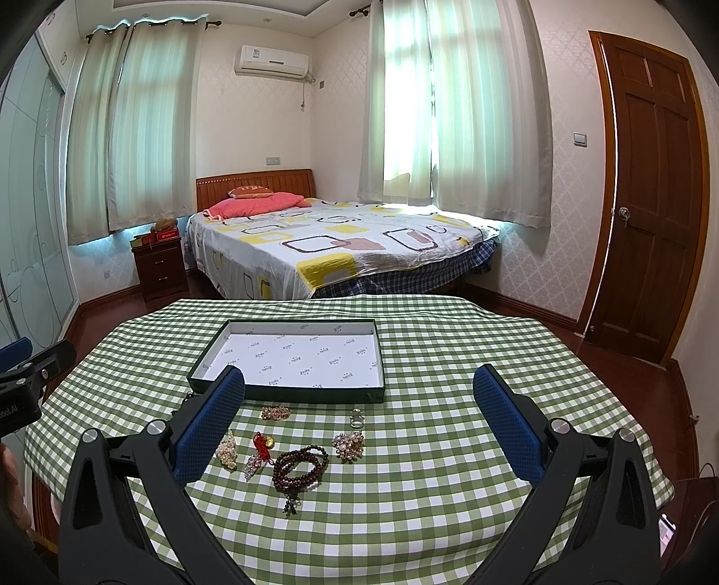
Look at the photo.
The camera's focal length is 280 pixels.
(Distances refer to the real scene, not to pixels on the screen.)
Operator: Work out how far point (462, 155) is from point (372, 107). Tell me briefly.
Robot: Best guess: 0.96 m.
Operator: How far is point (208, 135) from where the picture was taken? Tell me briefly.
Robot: Somewhere near 2.13 m.
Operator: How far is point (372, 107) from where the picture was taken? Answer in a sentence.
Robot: The depth is 2.00 m.
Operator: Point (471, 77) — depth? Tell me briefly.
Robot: Depth: 1.33 m.
